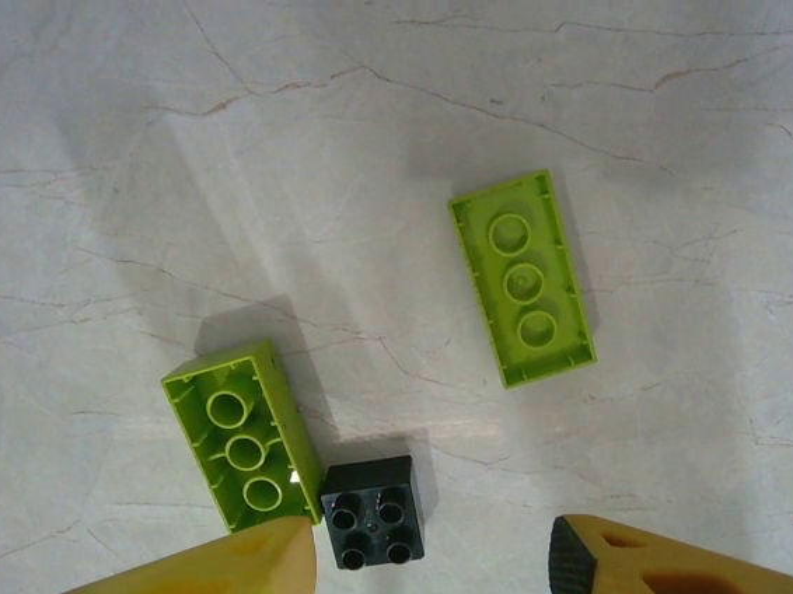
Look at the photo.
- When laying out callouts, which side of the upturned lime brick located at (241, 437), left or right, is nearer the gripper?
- Right.
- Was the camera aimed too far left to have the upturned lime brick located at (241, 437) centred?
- No.
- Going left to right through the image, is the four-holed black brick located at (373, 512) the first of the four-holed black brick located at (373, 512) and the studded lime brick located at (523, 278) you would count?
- Yes.
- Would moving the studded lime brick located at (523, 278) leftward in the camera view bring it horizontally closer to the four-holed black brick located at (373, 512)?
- Yes.
